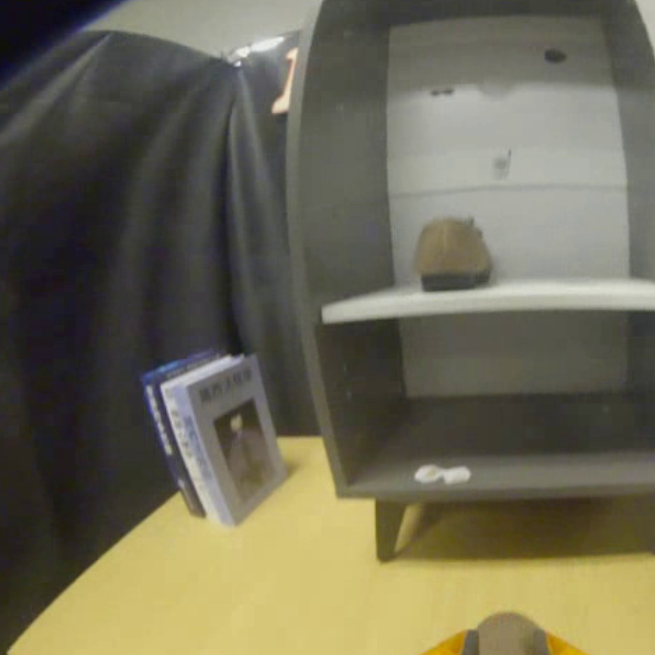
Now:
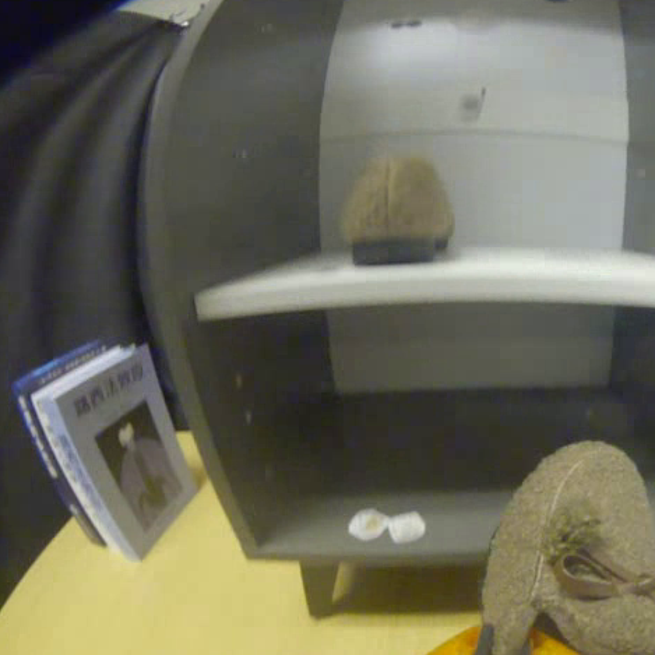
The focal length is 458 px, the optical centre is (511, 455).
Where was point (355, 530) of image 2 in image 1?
[419, 477]
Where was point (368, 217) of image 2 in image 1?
[429, 260]
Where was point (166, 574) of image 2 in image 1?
[255, 540]
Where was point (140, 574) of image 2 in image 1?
[233, 539]
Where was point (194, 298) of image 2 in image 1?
[320, 308]
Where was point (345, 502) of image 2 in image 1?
[413, 459]
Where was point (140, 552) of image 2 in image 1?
[236, 519]
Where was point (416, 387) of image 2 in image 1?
[473, 391]
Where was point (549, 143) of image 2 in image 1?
[564, 194]
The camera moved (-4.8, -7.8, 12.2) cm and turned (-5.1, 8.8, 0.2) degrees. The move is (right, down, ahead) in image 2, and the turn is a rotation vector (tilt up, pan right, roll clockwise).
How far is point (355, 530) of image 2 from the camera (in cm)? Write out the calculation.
Same point in image 1: (419, 477)
Lens distortion: too large to triangulate
Estimated depth ≈ 31.2 cm
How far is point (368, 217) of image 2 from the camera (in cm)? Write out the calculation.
Same point in image 1: (429, 260)
Lens distortion: too large to triangulate
Estimated depth ≈ 20.9 cm
